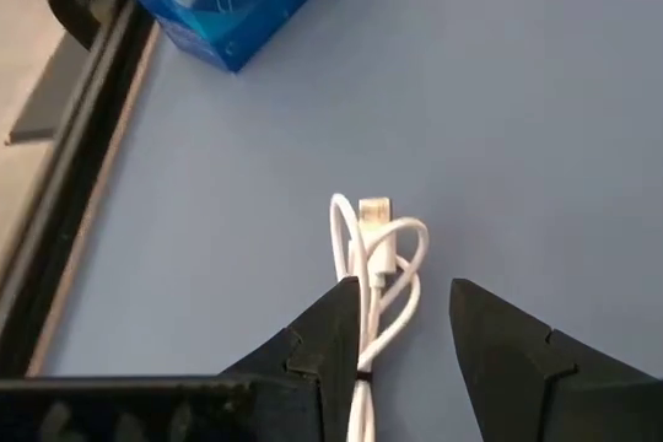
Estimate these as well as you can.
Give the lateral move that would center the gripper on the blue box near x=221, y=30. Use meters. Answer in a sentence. The left/right gap between the gripper fingers and the blue box near x=221, y=30 measures 0.102m to the left.
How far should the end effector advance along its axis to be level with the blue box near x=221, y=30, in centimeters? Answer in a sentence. Moving straight along its axis, the tool tip reaches the level of the blue box near x=221, y=30 after 17.2cm.
